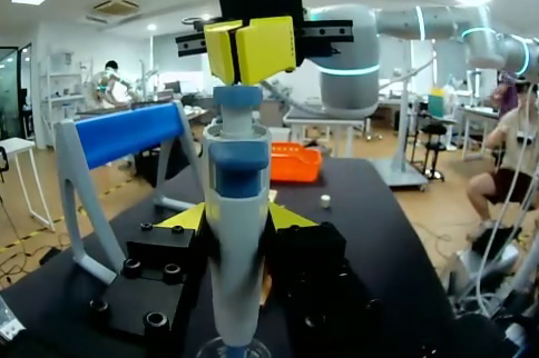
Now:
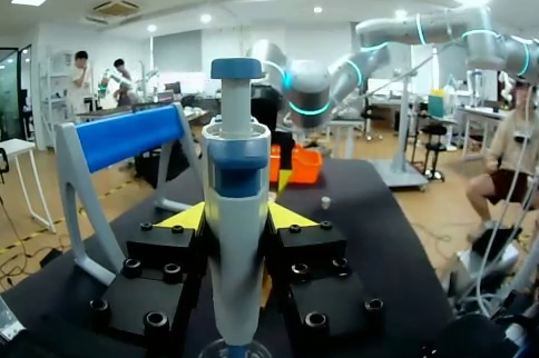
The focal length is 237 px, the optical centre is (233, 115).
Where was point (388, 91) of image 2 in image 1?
[388, 91]
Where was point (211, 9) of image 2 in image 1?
[210, 8]
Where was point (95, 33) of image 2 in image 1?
[95, 33]
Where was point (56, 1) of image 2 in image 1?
[56, 0]
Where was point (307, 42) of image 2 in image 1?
hidden
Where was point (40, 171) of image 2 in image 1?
[40, 170]
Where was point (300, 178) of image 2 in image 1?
[300, 177]
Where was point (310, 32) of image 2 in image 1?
hidden
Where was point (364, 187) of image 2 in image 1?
[364, 186]
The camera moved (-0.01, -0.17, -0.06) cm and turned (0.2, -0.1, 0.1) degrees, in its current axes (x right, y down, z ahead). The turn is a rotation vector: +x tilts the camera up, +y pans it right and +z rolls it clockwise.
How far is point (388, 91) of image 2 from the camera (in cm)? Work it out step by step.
Match in image 1: (388, 91)
Lens distortion: too large to triangulate
Estimated depth ≈ 462.3 cm
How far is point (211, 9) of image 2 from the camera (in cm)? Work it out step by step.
Match in image 1: (210, 8)
Lens distortion: too large to triangulate
Estimated depth ≈ 422.0 cm
